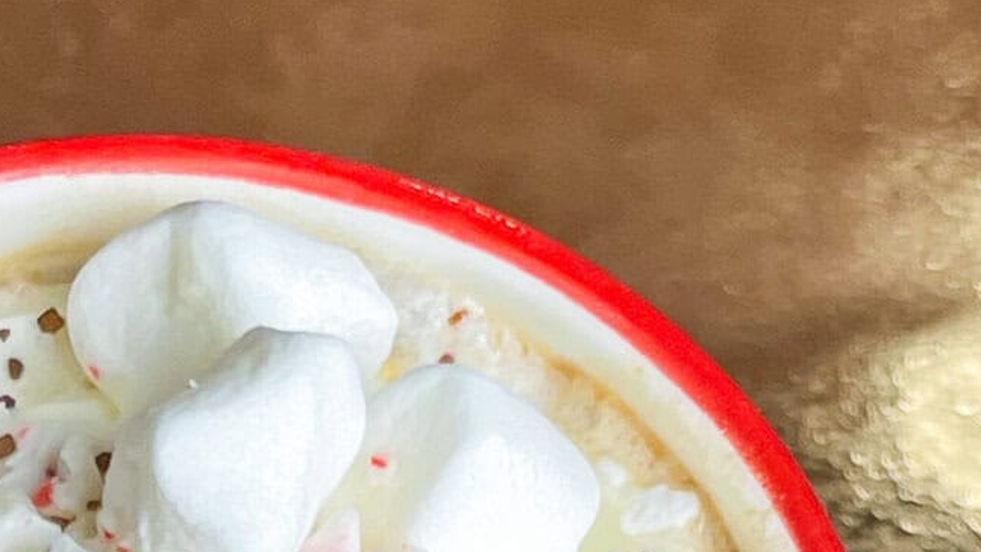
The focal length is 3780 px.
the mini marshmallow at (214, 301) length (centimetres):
2
